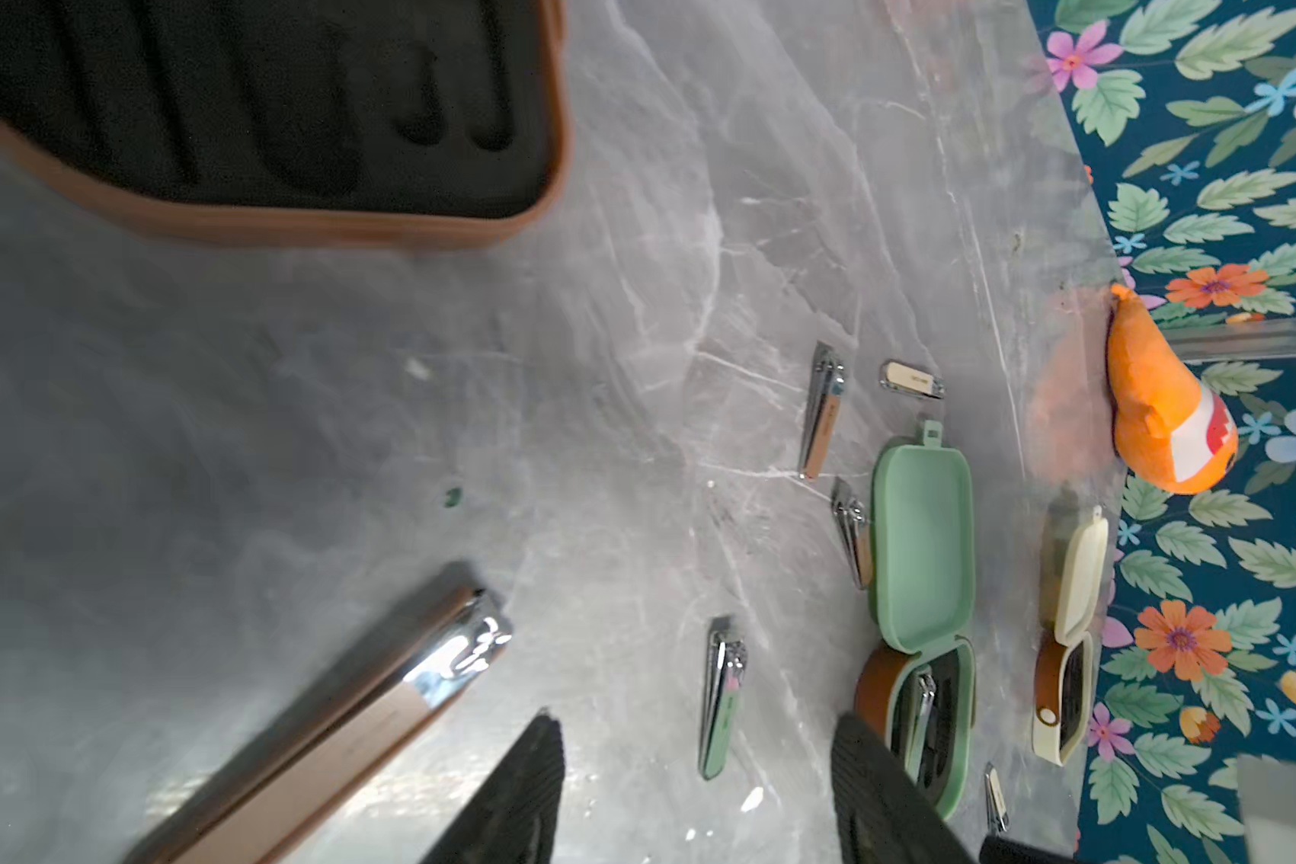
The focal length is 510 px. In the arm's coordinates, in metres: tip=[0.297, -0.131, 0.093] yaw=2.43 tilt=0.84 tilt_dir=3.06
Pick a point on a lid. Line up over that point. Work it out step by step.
Lid: pixel (922, 477)
Spot straight below the gripper: (530, 626)
Error right in the picture ~ 0.237 m
Error up in the picture ~ 0.033 m
Picture right, in the arm's axes = (cos(yaw), sin(yaw)) = (cos(2.43), sin(2.43)) = (-0.757, 0.653)
Picture up, in the arm's axes = (-sin(yaw), cos(yaw)) = (-0.653, -0.757)
Move = error right * picture right + error up * picture up = 0.237 * (-0.757, 0.653) + 0.033 * (-0.653, -0.757) = (-0.201, 0.130) m
Target = tip + move = (0.297, -0.131) + (-0.201, 0.130) = (0.096, -0.001) m
Distance to move = sqrt((-0.201)**2 + 0.130**2) = 0.239 m
Lined up before moving (within 0.02 m)? 0.239 >= 0.02, so no
